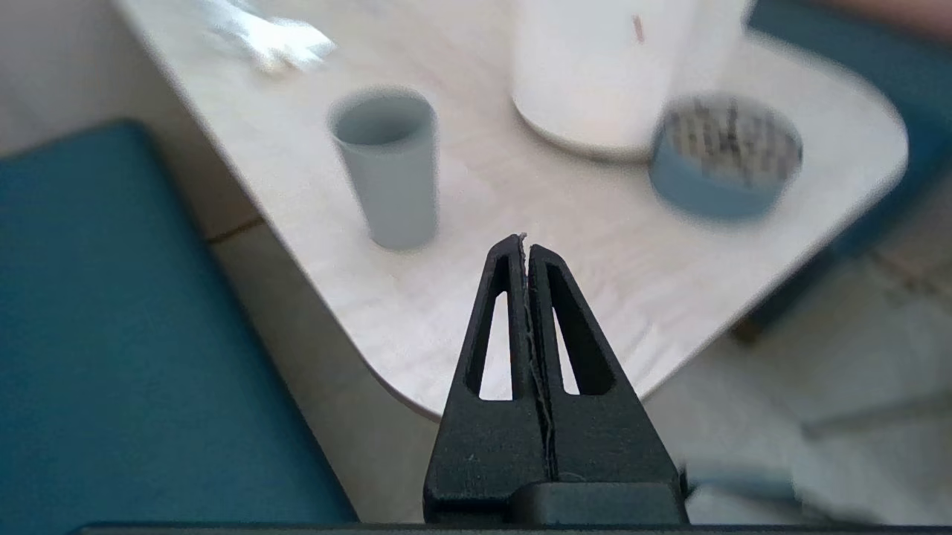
[request] Edge to edge, how wide is the grey-blue cup (inches)?
[reply] 2.6 inches
[request] Can u tell how long the grey-blue cup is
Give it in inches.
[reply] 5.0 inches
[request] The blue seat @ 157,433 or the grey-blue cup: which one is nearer the camera?
[reply] the grey-blue cup
